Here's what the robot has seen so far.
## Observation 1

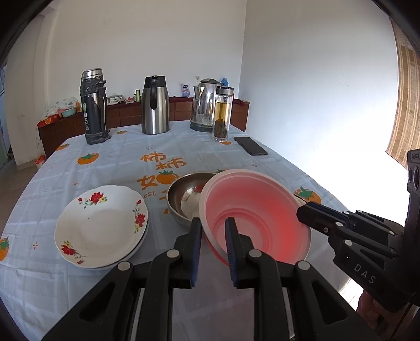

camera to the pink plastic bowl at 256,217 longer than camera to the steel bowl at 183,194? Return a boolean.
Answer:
False
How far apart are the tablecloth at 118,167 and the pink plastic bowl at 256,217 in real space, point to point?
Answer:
Around 399 millimeters
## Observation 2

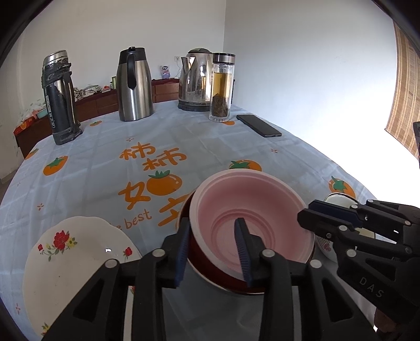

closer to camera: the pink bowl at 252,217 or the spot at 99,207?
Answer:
The pink bowl at 252,217
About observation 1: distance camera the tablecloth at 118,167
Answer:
Around 405 millimeters
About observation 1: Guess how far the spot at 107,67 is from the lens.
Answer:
Around 1647 millimeters
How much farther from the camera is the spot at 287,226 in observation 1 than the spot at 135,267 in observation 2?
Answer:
85 millimeters
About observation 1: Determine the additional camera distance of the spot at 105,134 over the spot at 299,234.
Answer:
Around 424 millimeters
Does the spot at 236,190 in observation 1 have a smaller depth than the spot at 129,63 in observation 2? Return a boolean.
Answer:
True
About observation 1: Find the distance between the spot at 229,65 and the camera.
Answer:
Around 2282 millimeters
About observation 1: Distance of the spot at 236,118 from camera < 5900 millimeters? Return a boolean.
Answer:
True
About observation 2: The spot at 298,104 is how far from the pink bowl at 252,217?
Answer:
Around 1657 millimeters
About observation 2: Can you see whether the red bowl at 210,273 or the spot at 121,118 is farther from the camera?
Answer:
The spot at 121,118
